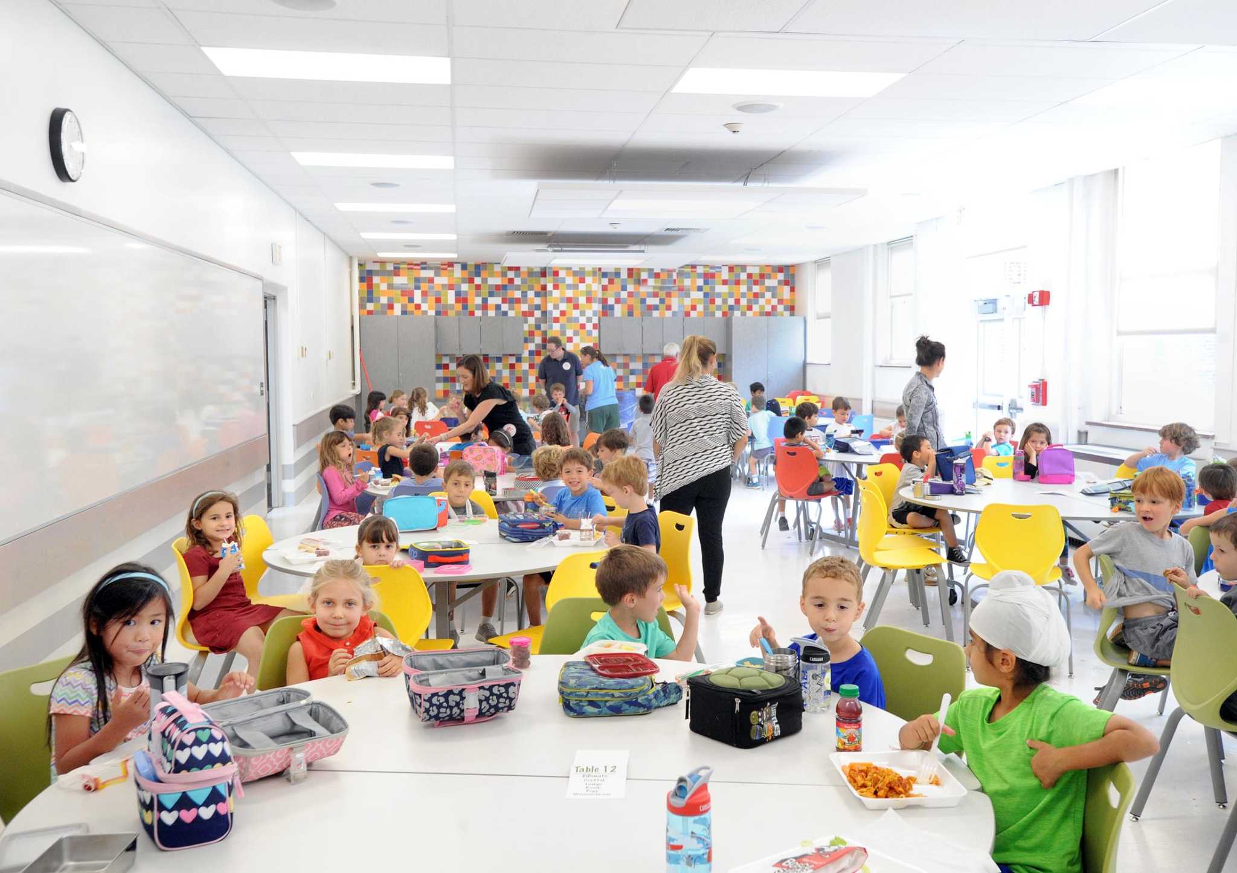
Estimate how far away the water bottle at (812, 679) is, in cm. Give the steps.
Edges: (812, 640), (817, 712)
Actual span: about 15.6 cm
Span in pixels = sqrt((817 - 812)^2 + (712 - 640)^2) = 72 px
Focal length: about 960 px
Depth = focal length * actual span / span in pixels = 960 * 15.6 / 72 = 208.0 cm
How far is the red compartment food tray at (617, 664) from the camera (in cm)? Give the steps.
Edges: (588, 665), (657, 665)
Actual span: about 15.4 cm
Span in pixels = 657 - 588 = 69 px
Depth = focal length * actual span / span in pixels = 960 * 15.4 / 69 = 214.3 cm
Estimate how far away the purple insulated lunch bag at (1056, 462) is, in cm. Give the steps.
Edges: (1056, 445), (1056, 484)
Actual span: about 21.8 cm
Span in pixels = 484 - 445 = 39 px
Depth = focal length * actual span / span in pixels = 960 * 21.8 / 39 = 536.6 cm
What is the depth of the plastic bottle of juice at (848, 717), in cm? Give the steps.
Edges: (848, 683), (848, 751)
Actual span: about 13.1 cm
Span in pixels = 751 - 683 = 68 px
Depth = focal length * actual span / span in pixels = 960 * 13.1 / 68 = 184.9 cm
